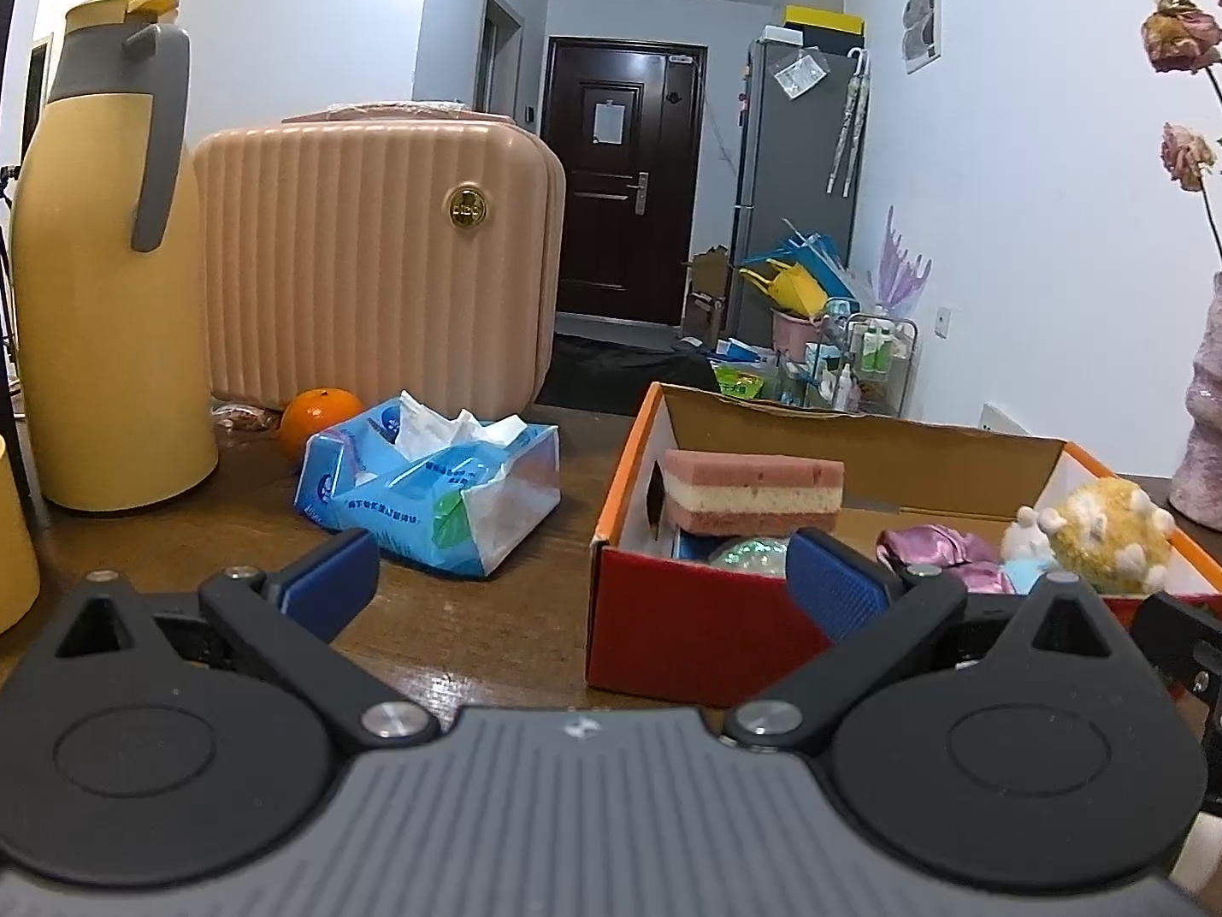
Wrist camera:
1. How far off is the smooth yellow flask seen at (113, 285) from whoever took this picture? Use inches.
about 11.0 inches
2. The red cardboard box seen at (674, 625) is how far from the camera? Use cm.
about 22.3 centimetres
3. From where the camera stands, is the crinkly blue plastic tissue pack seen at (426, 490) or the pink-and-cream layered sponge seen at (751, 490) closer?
the pink-and-cream layered sponge
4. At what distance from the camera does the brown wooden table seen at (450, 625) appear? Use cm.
about 27.3 centimetres
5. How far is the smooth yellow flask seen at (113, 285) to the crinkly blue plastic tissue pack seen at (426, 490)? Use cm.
about 21.1 centimetres
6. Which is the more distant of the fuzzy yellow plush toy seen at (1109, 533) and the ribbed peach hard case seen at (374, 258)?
the ribbed peach hard case
